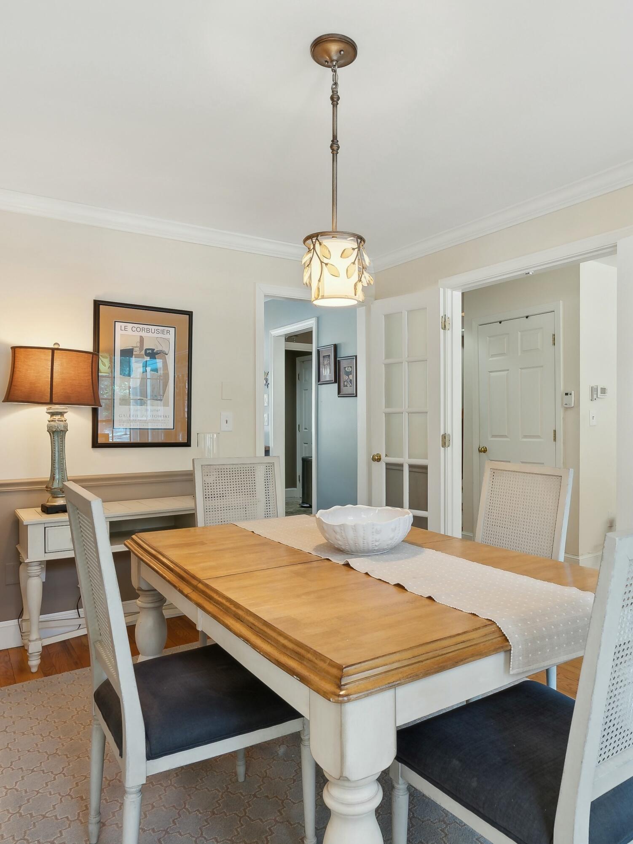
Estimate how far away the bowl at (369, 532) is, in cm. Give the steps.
Edge pixels: (316, 522), (412, 522)
Real size ≈ 33.5 cm
Size in pixels = 412 - 316 = 96 px
Focal length ≈ 560 px
Depth = focal length × real size / size in pixels = 560 × 33.5 / 96 = 195.4 cm
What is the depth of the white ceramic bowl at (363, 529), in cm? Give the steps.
Edge pixels: (315, 517), (412, 521)
Real size ≈ 33.9 cm
Size in pixels = √((412 - 315)² + (521 - 517)²) = 97 px
Depth = focal length × real size / size in pixels = 560 × 33.9 / 97 = 195.7 cm
